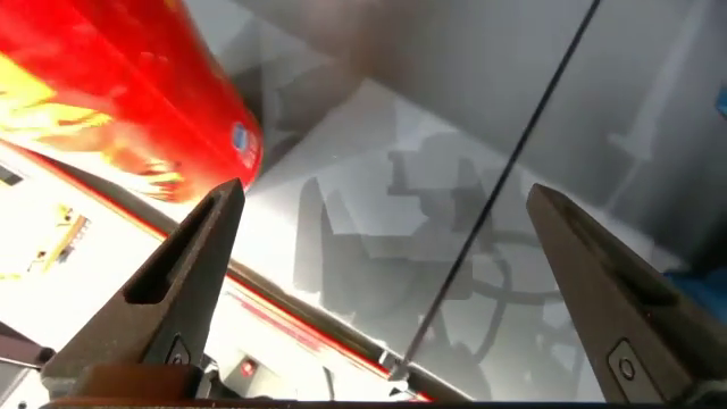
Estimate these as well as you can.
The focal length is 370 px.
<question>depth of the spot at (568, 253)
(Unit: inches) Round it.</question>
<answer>4 in</answer>
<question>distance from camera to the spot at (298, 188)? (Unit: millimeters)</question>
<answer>209 mm</answer>
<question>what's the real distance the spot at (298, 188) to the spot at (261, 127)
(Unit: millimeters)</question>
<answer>43 mm</answer>
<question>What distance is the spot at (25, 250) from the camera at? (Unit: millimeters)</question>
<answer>1080 mm</answer>
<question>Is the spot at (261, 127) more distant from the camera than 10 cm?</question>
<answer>yep</answer>
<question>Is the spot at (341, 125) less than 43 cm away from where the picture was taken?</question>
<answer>yep</answer>
